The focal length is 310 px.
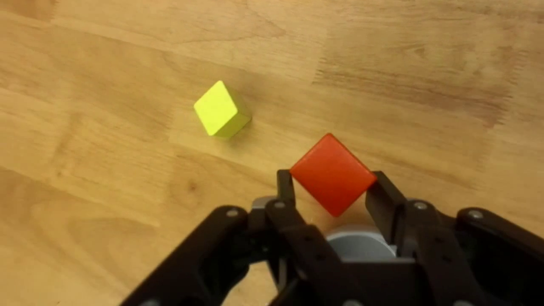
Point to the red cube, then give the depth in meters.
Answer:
(333,174), 0.154 meters

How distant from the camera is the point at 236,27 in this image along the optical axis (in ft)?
0.859

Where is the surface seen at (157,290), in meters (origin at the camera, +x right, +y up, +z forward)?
(-0.030, -0.035, 0.082)

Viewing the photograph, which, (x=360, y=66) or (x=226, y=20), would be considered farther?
(x=226, y=20)

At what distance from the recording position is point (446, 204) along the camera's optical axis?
22.2cm

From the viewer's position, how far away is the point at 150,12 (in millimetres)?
282

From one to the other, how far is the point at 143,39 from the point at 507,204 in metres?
0.318

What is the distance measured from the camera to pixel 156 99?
0.914 feet

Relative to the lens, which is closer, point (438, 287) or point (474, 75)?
point (438, 287)

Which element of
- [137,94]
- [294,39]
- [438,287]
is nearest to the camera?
[438,287]

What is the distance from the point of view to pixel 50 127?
1.004 feet

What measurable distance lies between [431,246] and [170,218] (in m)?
0.228

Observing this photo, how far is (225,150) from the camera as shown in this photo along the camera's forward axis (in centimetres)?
26.2

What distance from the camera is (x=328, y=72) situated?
0.798 feet

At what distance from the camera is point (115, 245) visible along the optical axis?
0.937 feet

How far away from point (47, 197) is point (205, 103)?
202 mm

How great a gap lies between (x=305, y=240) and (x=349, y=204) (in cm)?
6.3

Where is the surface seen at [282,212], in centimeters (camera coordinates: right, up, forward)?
(0.4, -2.2, 12.1)
